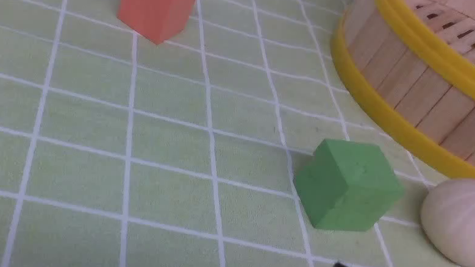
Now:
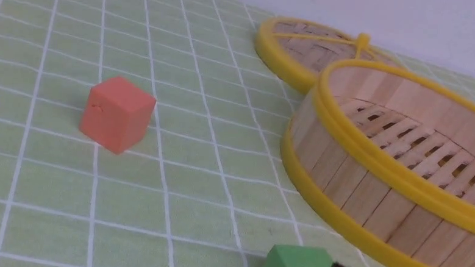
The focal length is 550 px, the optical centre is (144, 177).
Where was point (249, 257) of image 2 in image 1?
[293, 154]
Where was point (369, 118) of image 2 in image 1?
[428, 16]
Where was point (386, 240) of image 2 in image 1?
[440, 142]
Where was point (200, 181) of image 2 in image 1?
[243, 76]
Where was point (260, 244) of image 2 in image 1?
[306, 142]
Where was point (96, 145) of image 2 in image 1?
[135, 34]
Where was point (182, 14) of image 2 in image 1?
out of view
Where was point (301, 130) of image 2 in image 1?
[356, 24]
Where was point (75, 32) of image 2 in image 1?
out of view
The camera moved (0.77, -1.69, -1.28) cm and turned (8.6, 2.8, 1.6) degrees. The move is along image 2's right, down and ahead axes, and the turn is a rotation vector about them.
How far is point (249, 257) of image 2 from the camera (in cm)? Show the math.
In image 1: (293, 154)
Lens distortion: small
With the camera's turn undone = (293, 154) rotated by (-8.6, -2.8, -1.6) degrees = (266, 233)
Shift in y = 233 - 257 = -24 px
Pixels from centre = 233 - 177 = 56 px
Depth = (focal length * move down - pixels from centre * move ahead) / shift = (550 * (-1.69) - 56 * (-1.28)) / (-24) = (-929.5 - (-71.68)) / (-24) = -857.82 / (-24) = 35.7 cm
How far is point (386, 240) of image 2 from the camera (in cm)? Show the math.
In image 1: (440, 142)
Lens distortion: small
With the camera's turn undone = (440, 142) rotated by (-8.6, -2.8, -1.6) degrees = (406, 217)
Shift in y = 217 - 240 = -23 px
Pixels from centre = 217 - 177 = 40 px
Depth = (focal length * move down - pixels from centre * move ahead) / shift = (550 * (-1.69) - 40 * (-1.28)) / (-23) = (-929.5 - (-51.2)) / (-23) = -878.3 / (-23) = 38.2 cm
